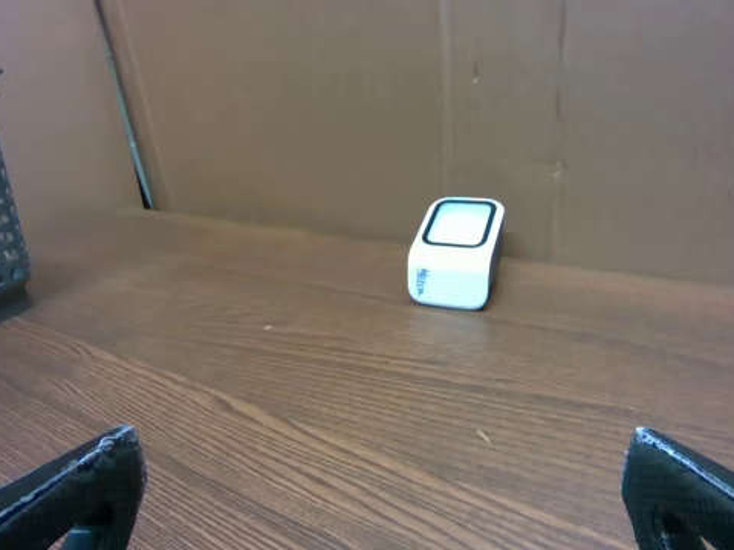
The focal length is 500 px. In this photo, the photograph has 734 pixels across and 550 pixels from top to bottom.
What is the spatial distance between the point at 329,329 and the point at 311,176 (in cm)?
35.5

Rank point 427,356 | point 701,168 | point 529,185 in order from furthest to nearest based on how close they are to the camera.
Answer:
point 529,185 → point 701,168 → point 427,356

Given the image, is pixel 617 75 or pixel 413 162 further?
pixel 413 162

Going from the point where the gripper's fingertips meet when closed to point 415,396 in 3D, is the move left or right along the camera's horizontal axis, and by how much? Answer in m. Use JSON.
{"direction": "right", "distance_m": 0.037}

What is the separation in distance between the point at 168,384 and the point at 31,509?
42.0 centimetres

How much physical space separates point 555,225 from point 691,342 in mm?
219

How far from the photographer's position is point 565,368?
422 millimetres

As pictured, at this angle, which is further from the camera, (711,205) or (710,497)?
(711,205)

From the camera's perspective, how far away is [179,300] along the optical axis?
0.620 meters

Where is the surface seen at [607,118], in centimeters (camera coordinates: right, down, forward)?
(26.4, -17.1, 53.1)

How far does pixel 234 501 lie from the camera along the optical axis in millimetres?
328

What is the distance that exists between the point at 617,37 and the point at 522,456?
1.407 feet

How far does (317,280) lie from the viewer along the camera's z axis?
0.636 metres

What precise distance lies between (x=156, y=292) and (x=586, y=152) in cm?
55.7

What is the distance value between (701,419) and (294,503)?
29.5 cm

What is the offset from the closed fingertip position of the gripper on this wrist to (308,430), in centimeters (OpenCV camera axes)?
(-4.8, 8.5, 28.9)

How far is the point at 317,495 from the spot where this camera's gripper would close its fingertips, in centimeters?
25.8

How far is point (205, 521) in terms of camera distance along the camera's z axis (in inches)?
12.42

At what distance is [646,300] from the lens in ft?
1.691

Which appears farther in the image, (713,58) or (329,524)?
(713,58)

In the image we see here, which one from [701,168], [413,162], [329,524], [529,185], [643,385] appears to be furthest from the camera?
[413,162]

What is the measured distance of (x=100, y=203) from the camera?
106.2 cm

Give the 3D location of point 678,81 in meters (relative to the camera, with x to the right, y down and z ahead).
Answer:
(0.313, -0.194, 0.484)

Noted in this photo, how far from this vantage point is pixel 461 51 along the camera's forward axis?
0.588 metres

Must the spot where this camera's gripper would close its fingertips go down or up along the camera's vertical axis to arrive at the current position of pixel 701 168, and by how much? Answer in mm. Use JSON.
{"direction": "up", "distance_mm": 145}

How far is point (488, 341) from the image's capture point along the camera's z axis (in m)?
0.473

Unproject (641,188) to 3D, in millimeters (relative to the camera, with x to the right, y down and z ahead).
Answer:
(306, -96, 541)
